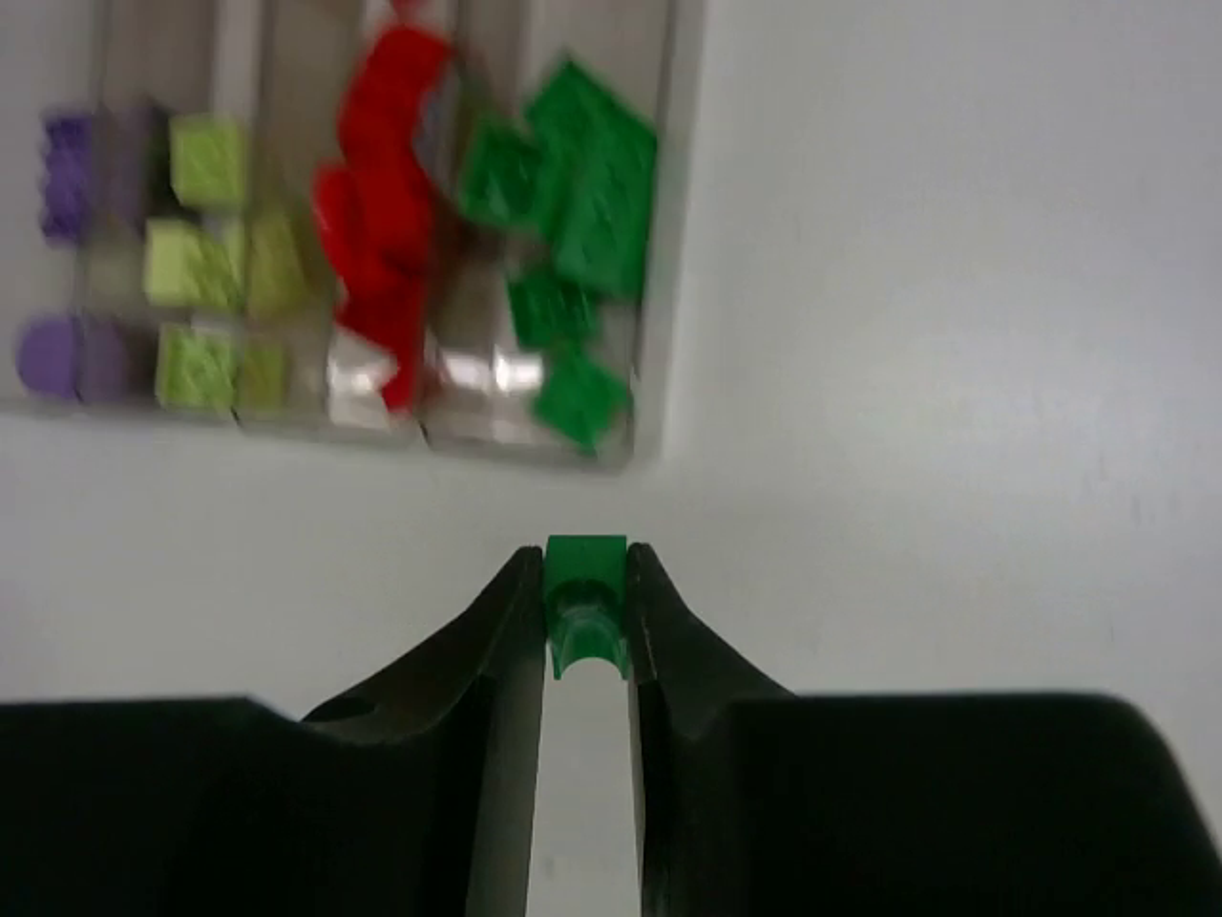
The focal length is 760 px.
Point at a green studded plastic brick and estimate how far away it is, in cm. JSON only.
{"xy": [554, 310], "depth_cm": 29.9}
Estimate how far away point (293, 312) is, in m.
0.328
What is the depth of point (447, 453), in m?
0.331
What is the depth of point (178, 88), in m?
0.349
